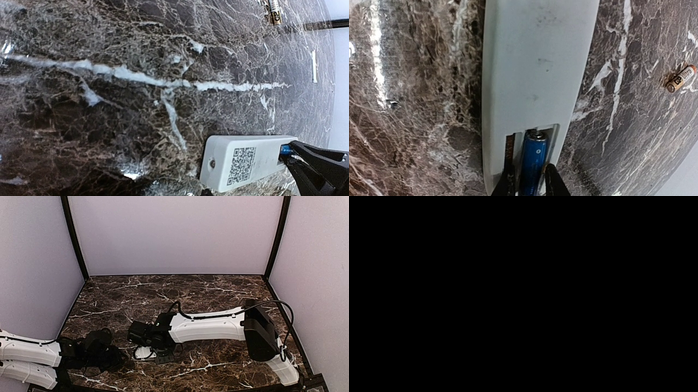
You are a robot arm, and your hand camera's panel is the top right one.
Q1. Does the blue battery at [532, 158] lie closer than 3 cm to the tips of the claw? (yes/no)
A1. Yes

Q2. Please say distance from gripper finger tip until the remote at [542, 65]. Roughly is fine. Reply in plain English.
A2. Right now, the remote at [542, 65] is 6 cm from the gripper tips.

